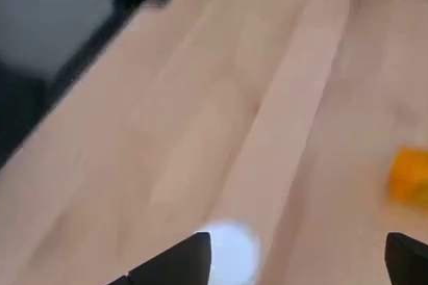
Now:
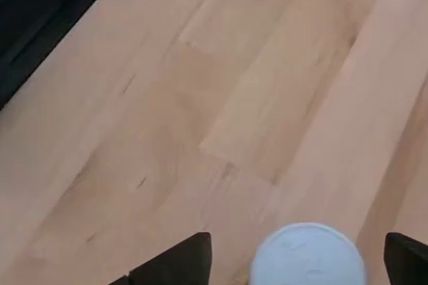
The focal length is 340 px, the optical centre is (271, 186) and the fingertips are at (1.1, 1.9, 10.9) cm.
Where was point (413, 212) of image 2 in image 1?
[311, 222]
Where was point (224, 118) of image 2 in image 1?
[165, 174]
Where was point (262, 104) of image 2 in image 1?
[194, 162]
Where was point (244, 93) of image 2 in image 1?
[179, 155]
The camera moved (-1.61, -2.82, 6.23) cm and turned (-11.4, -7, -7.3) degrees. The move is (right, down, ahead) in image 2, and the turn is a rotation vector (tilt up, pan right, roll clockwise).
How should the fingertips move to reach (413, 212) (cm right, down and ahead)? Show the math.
In image 1: (311, 222)
Lens distortion: small
Without the rotation = (311, 222) rotated by (11.4, 7, 7.3) degrees = (353, 162)
Parallax in x = 353 − 413 = -60 px
Pixels from centre = 353 − 271 = 82 px
Depth = (focal length × move right − pixels from centre × move ahead) / parallax = (340 × (-1.61) − 82 × 6.23) / (-60) = (-547.4 − 510.86) / (-60) = -1058.26 / (-60) = 17.6 cm
Right of the camera = (x − centre x) × depth / focal length = (413 − 271) × 17.6 / 340 = 7.4 cm
Down from the camera = (y − centre y) × depth / focal length = (212 − 186) × 17.6 / 340 = 1.3 cm
Offset = (right, down, depth) − fingertips = (7.4, 1.3, 17.6) − (1.1, 1.9, 10.9) = (6.3, -0.6, 6.7) cm
Between the fingers? no
